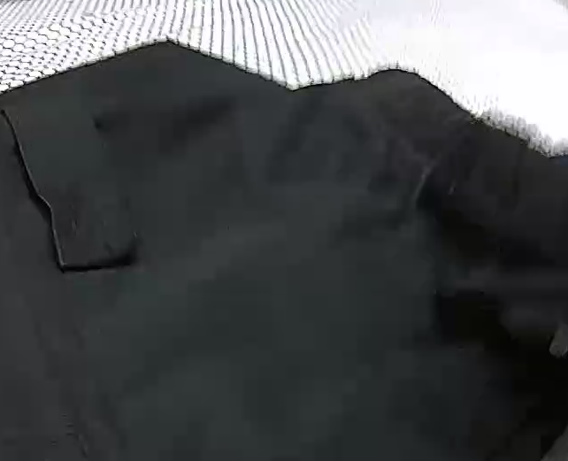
(1) whats closer to the camera the point at 148,22 or the point at 64,421
Solution: point at 64,421
(2) how far is the point at 64,421 from the point at 507,89 in real life
In inches, please. Number only.
Solution: 18.4
(3) In the actual world, the point at 32,17 is how far from the point at 190,410? In inches, please. Number only.
Solution: 19.6
(4) The point at 507,89 — depth? In inches, please. Number only.
Solution: 18.6
(5) How much distance separates the camera from the point at 386,386? In inches, please. Number only.
Solution: 6.7
(6) How far do you reckon the point at 153,244 is from the point at 148,22? In inches, please. Number only.
Solution: 14.5
